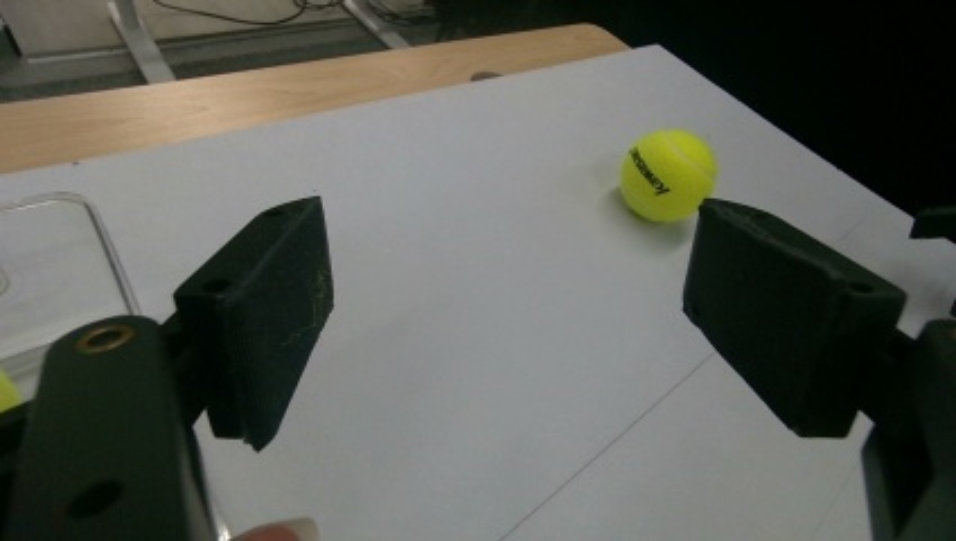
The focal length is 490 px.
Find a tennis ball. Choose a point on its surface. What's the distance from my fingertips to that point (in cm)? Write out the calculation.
Where the fingertips would meet: pixel (499, 249), depth ≈ 10.8 cm
Tennis ball: pixel (668, 165), depth ≈ 32.9 cm
Ahead = object depth - fingertip depth = 32.9 - 10.8 = 22.1 cm
Right of the fingertips ≈ 12.4 cm
Down from the fingertips ≈ -6.6 cm
Total distance = √(ahead² + right² + down²) = √(22.1² + 12.4² + (-6.6)²) = 26.2 cm
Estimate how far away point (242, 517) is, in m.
0.189
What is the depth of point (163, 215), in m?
0.275
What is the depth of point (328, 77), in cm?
43.5
